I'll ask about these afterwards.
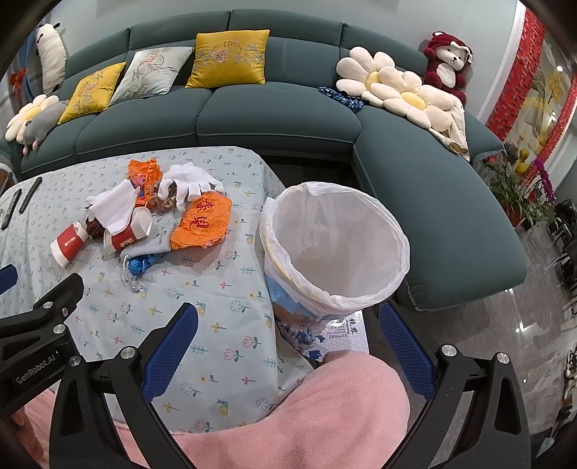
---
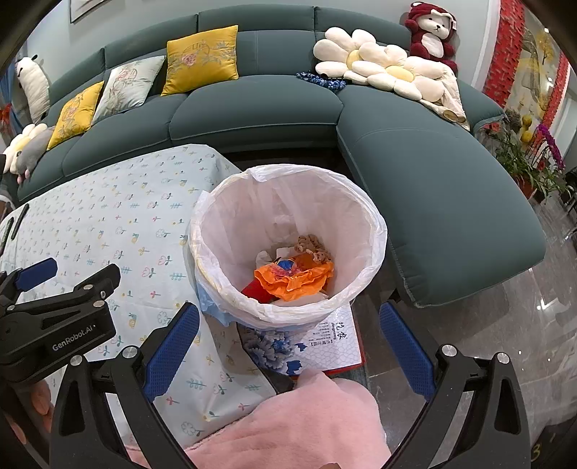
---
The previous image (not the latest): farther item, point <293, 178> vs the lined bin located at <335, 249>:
point <293, 178>
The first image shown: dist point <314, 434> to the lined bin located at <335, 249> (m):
0.418
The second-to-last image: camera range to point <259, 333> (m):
0.273
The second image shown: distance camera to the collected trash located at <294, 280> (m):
0.343
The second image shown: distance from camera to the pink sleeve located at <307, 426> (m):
0.137
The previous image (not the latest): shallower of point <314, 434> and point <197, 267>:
point <314, 434>
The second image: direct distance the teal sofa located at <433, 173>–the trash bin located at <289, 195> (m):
0.404
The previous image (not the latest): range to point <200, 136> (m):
0.786
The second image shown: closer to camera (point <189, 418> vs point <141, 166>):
point <189, 418>
